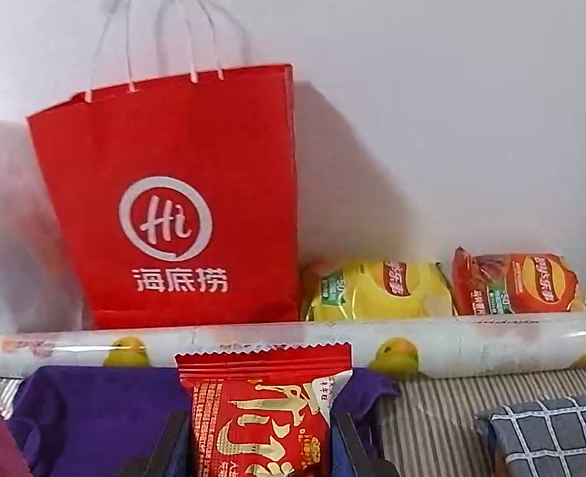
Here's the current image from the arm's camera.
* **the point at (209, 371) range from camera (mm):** 116
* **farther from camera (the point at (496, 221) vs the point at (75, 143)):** point at (496, 221)
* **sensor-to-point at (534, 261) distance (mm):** 444
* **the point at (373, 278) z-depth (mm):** 434
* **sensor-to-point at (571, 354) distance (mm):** 348
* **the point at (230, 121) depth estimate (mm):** 308
